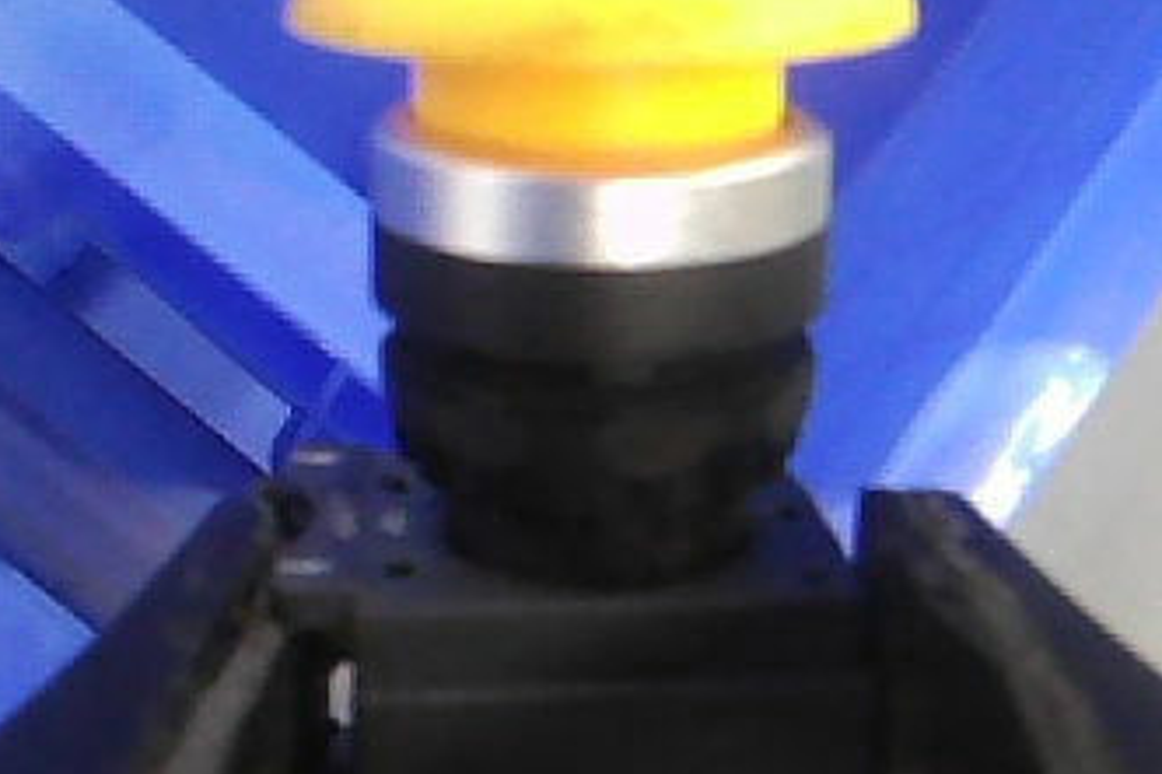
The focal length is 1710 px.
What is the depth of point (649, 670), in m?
0.10
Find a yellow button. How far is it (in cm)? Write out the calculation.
Pixel: (572, 36)
Endpoints: (316, 40), (897, 40)
Span in the image = 897 − 316 = 581 px
Real span ≈ 3.6 cm
Depth = focal length × real span ÷ span in the image = 1710 × 3.6 ÷ 581 = 10.6 cm
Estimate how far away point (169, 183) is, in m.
0.18
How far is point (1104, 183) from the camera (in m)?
0.20
